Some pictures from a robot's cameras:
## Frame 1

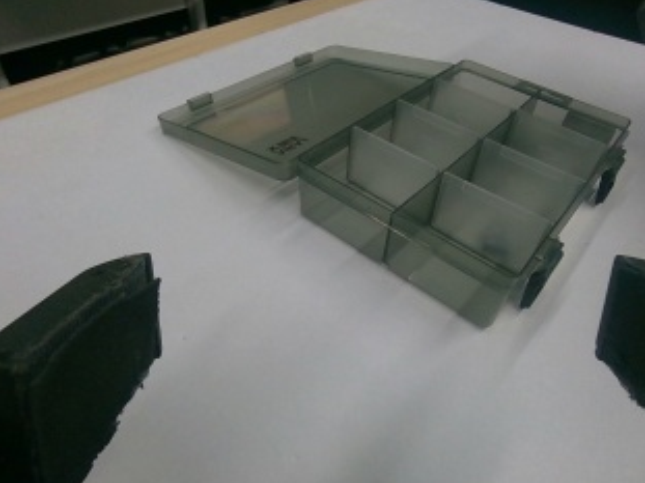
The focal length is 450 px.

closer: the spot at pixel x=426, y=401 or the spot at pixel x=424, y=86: the spot at pixel x=426, y=401
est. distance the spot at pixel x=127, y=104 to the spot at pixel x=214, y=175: 12 cm
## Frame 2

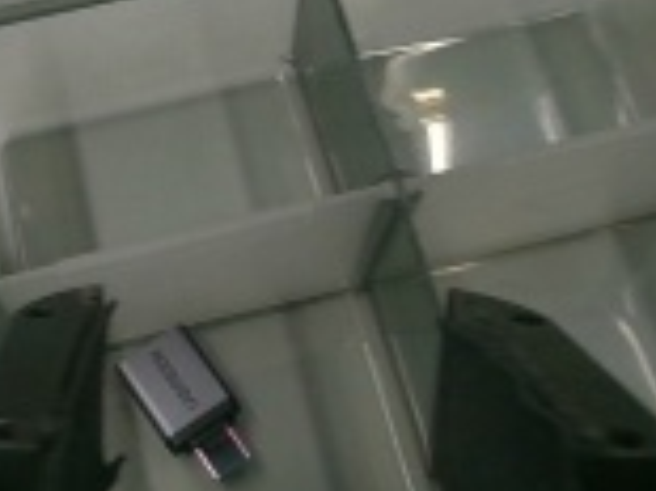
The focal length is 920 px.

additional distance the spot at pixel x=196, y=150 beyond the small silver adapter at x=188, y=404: 3 cm
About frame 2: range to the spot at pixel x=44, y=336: 9 cm
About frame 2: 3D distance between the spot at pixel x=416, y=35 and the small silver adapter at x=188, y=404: 9 cm
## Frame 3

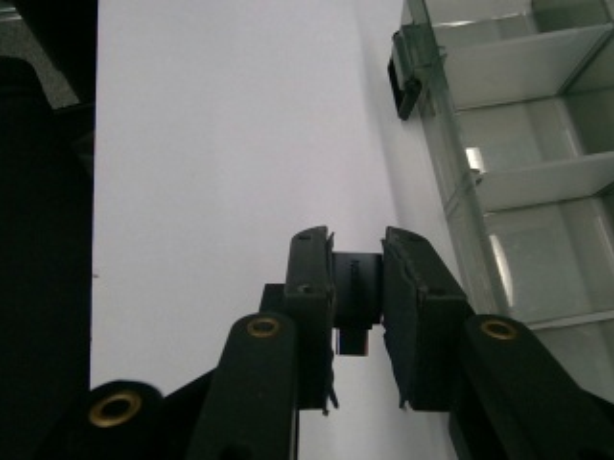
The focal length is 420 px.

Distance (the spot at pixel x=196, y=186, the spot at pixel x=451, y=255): 11 cm
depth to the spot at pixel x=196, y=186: 18 cm
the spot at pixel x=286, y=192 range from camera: 18 cm
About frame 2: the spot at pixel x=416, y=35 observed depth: 19 cm
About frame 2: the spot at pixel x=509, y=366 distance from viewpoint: 9 cm
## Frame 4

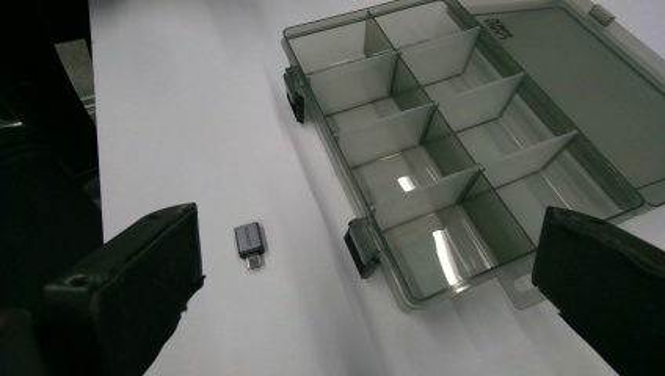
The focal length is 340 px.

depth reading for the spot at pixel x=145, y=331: 7 cm
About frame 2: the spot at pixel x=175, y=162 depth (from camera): 18 cm
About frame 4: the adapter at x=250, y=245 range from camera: 20 cm
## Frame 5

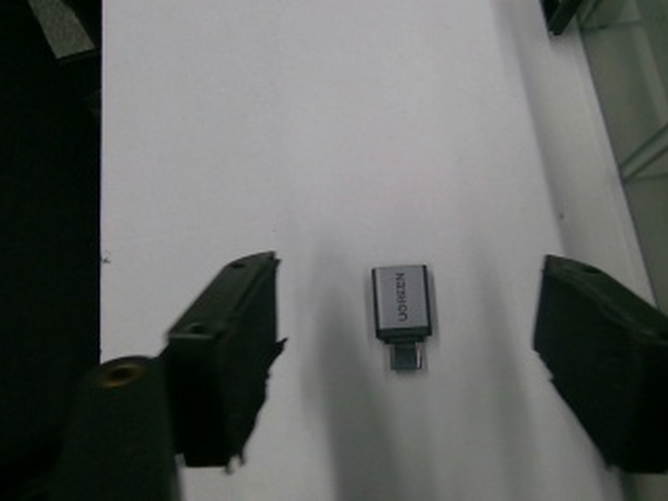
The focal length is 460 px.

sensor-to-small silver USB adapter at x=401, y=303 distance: 12 cm
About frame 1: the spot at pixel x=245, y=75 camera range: 41 cm
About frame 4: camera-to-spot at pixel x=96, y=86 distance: 27 cm
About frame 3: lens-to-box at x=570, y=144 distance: 18 cm
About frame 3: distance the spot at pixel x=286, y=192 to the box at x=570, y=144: 12 cm
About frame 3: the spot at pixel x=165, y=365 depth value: 16 cm
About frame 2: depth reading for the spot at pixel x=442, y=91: 19 cm
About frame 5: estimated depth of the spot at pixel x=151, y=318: 13 cm
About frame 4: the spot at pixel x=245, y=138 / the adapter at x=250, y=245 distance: 8 cm
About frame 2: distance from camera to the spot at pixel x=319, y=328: 17 cm
